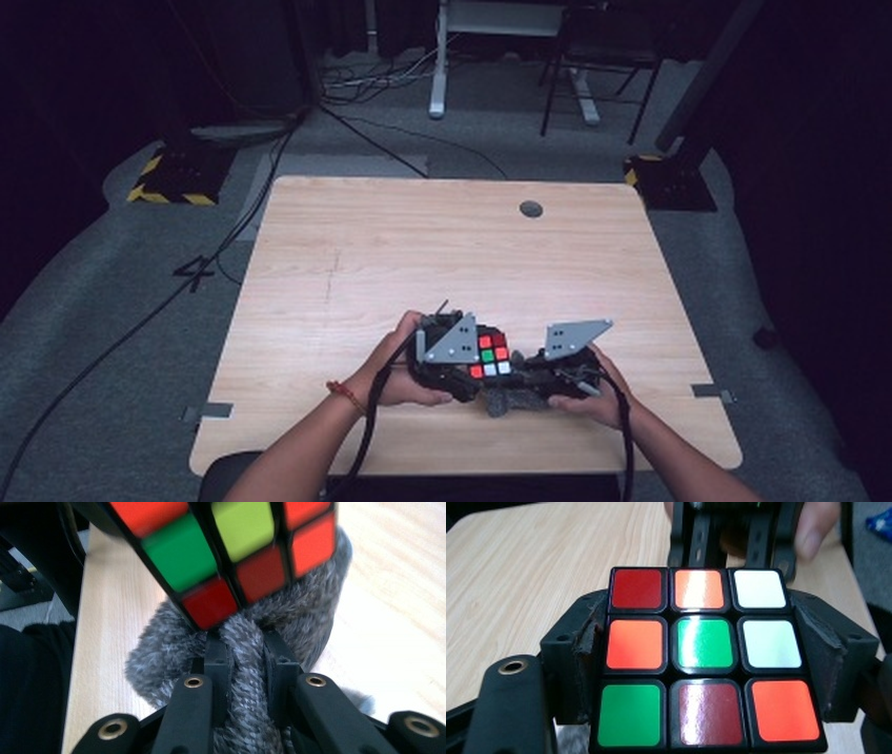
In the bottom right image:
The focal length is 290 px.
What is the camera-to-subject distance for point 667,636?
89 millimetres

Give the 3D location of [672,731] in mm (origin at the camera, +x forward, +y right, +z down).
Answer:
(75, 1, 27)

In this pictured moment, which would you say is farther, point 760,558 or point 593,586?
point 593,586

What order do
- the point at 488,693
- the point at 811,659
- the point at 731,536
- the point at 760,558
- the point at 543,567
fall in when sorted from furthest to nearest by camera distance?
the point at 543,567
the point at 731,536
the point at 760,558
the point at 811,659
the point at 488,693

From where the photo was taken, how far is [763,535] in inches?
5.65

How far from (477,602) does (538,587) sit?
82 millimetres

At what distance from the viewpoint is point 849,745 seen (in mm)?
179

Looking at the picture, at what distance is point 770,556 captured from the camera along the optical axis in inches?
5.74

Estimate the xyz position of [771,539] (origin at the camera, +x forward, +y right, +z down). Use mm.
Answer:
(145, 53, -46)

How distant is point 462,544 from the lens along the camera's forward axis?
471 mm

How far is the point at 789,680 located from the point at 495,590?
1.276ft

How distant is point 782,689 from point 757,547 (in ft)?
0.293

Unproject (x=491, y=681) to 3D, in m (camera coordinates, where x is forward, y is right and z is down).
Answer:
(0.067, -0.040, 0.012)

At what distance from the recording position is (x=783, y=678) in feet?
0.267

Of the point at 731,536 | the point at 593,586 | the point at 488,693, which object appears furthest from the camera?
the point at 593,586

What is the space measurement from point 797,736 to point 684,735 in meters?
0.029

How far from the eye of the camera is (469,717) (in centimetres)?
6.9

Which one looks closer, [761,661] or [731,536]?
[761,661]

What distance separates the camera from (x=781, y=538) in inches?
5.48

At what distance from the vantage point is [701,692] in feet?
0.261

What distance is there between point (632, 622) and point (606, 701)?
25 millimetres

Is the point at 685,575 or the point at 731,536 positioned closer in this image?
the point at 685,575

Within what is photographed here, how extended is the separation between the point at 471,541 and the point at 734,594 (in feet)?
1.720
